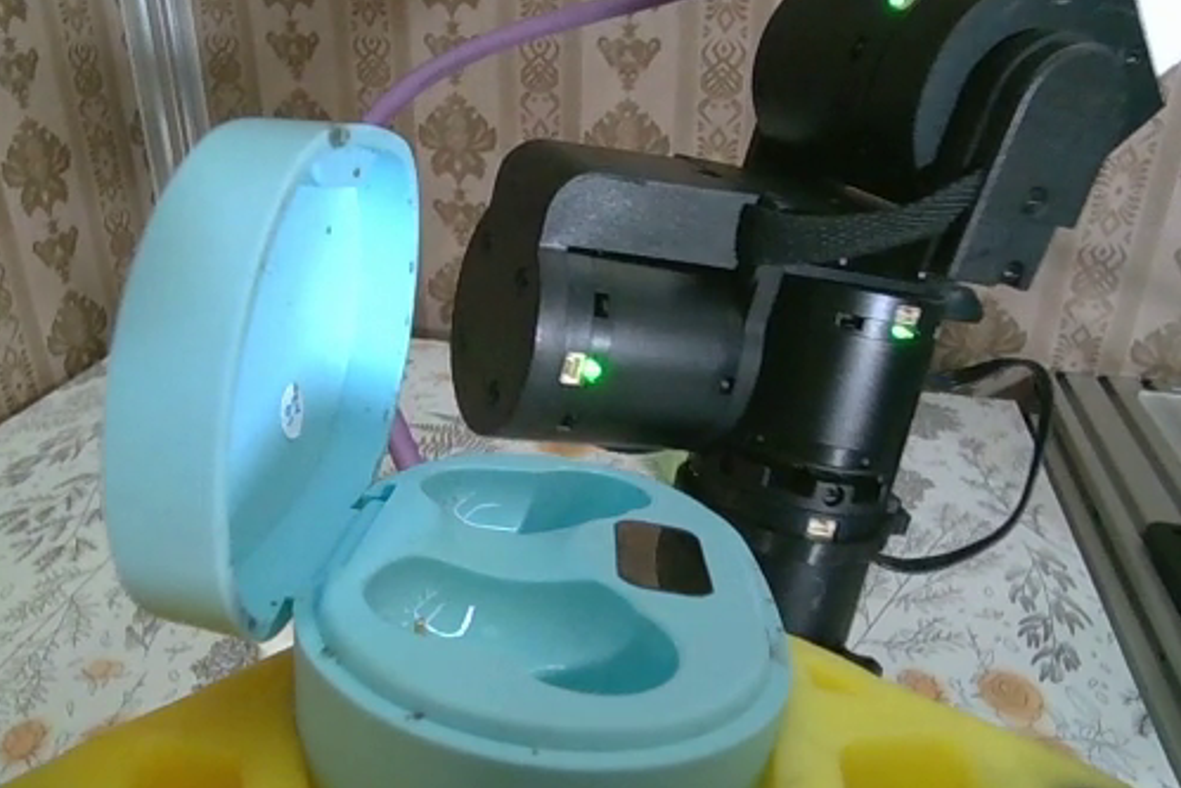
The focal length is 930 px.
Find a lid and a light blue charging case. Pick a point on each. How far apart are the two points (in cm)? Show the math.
Lid: at (320, 233), depth ≈ 9.0 cm
Light blue charging case: at (536, 730), depth ≈ 5.8 cm
Gap across the image ≈ 4.1 cm
Depth gap = 9.0 - 5.8 = 3.2 cm
Total distance = sqrt(gap across the image^2 + depth gap^2) = sqrt(4.1^2 + 3.2^2) = 5.2 cm
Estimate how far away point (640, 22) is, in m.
0.682
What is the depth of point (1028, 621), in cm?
45.9
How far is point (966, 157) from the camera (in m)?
0.197
